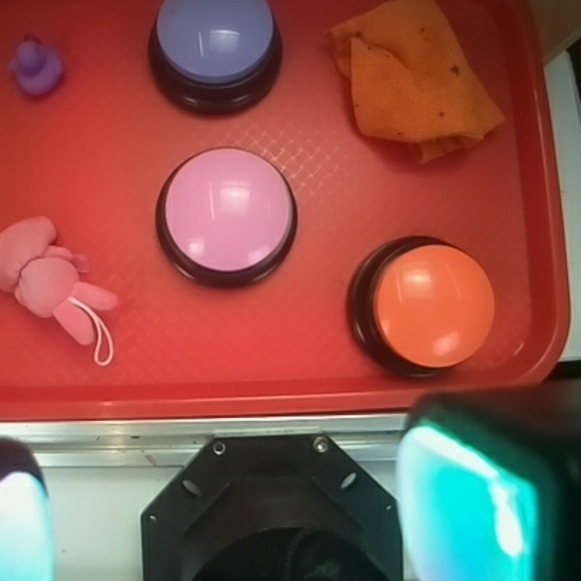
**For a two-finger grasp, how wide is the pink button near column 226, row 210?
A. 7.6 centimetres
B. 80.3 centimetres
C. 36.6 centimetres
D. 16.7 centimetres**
A

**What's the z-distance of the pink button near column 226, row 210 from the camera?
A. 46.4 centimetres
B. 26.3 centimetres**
B

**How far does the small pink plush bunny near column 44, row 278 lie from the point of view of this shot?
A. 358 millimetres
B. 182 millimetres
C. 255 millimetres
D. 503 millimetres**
C

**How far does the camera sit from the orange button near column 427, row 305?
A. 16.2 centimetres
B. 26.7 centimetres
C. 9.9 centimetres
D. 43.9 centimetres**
B

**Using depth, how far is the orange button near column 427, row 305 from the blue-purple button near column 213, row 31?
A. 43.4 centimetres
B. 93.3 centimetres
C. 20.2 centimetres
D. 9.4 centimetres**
C

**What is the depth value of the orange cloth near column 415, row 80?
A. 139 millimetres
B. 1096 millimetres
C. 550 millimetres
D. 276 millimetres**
D

